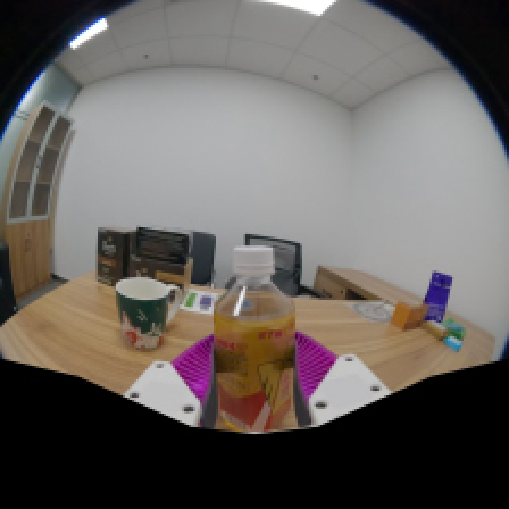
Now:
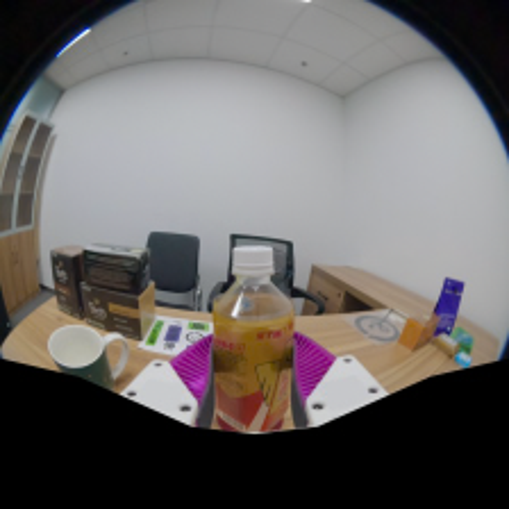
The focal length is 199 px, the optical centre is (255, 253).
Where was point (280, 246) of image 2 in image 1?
[290, 247]
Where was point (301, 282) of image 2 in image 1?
[307, 281]
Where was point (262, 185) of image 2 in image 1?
[274, 190]
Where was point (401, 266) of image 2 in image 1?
[399, 269]
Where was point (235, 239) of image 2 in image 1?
[248, 239]
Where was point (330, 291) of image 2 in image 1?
[334, 289]
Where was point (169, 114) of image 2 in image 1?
[189, 120]
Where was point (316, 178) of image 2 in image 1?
[324, 186]
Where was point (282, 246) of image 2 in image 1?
[292, 247]
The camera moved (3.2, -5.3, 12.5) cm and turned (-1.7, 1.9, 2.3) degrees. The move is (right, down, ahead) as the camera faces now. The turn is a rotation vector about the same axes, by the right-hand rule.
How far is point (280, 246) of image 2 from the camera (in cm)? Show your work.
Match in image 1: (290, 247)
Lens distortion: small
Corrected for the turn = (290, 247) rotated by (1.7, -1.9, -2.3) degrees = (283, 240)
Shift in y = 240 - 246 = -6 px, too small to triangulate
Depth: about 127.4 cm
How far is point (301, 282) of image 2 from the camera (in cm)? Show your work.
Match in image 1: (307, 281)
Lens distortion: small
Corrected for the turn = (307, 281) rotated by (1.7, -1.9, -2.3) degrees = (301, 273)
Shift in y = 273 - 282 = -9 px, too small to triangulate
Depth: about 169.8 cm
